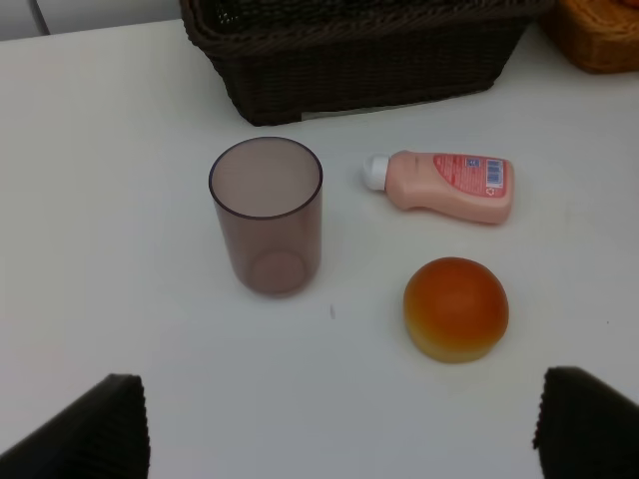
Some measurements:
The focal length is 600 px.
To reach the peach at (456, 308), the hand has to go right.
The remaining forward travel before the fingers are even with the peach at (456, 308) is 227mm.
